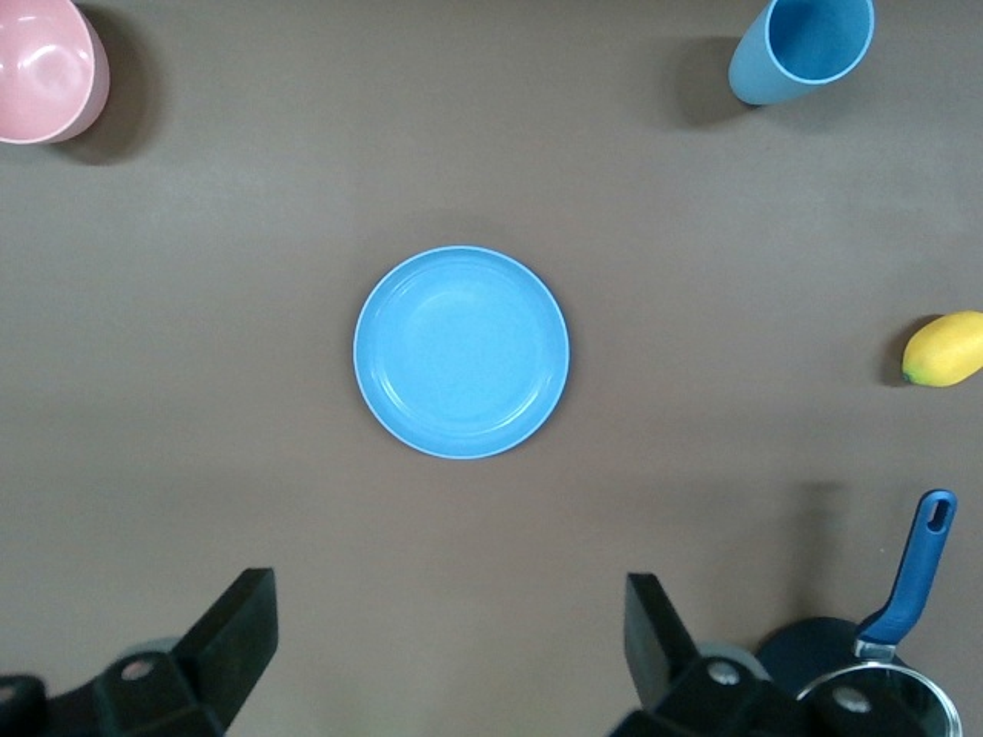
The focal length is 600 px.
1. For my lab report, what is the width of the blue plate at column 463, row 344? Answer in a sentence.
The real width of the blue plate at column 463, row 344 is roughly 0.201 m.
